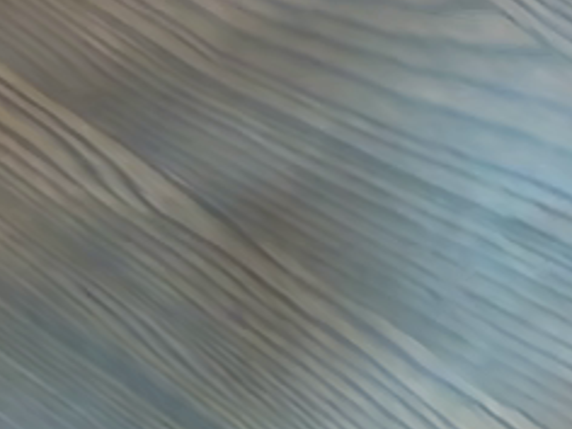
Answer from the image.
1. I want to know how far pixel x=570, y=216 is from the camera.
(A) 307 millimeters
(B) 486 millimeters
(A) 307 millimeters
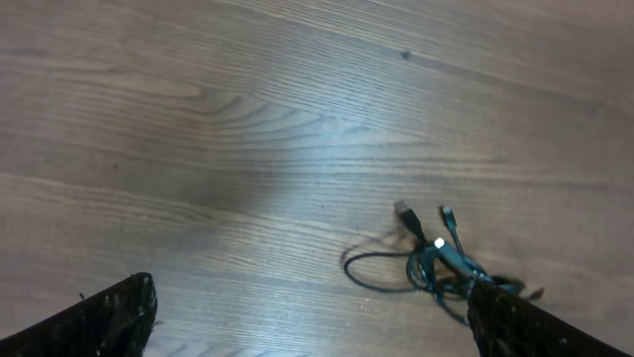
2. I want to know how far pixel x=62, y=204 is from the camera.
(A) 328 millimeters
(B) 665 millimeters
(A) 328 millimeters
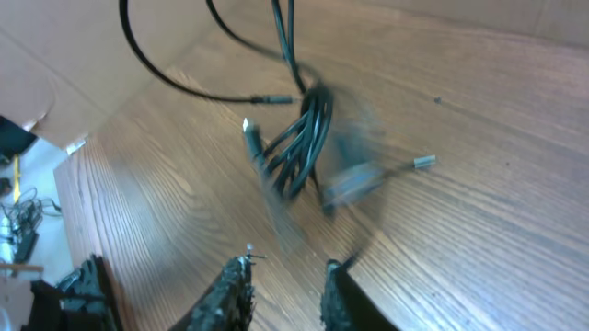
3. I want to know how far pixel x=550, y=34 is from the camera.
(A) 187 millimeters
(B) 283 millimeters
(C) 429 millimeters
(C) 429 millimeters
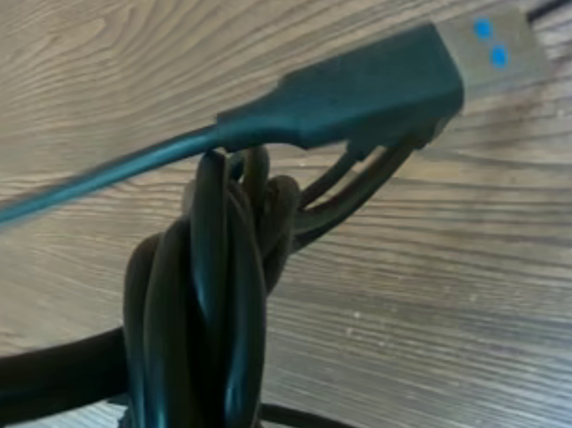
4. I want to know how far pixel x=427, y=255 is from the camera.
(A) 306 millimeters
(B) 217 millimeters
(A) 306 millimeters
